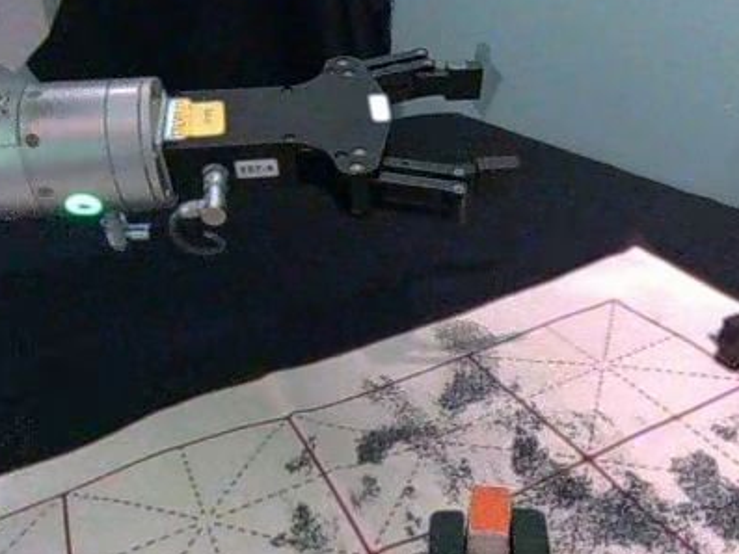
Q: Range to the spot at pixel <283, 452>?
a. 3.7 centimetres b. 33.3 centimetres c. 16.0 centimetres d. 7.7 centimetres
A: b. 33.3 centimetres
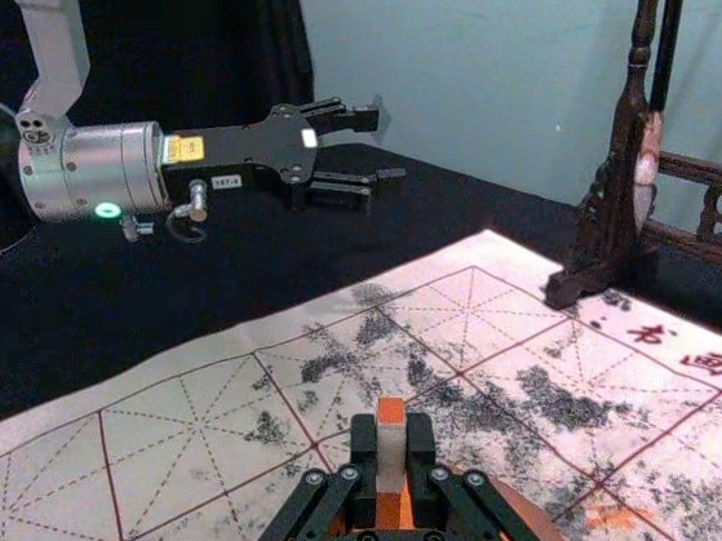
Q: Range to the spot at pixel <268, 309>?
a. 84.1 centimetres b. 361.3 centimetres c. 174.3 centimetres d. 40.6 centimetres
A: d. 40.6 centimetres
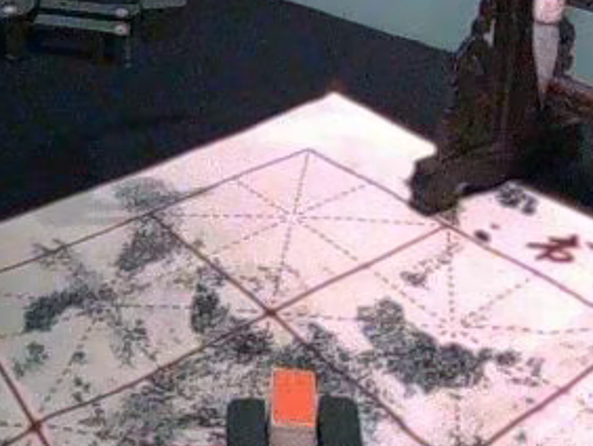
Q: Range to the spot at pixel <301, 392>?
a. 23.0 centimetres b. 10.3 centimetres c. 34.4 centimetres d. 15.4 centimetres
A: d. 15.4 centimetres
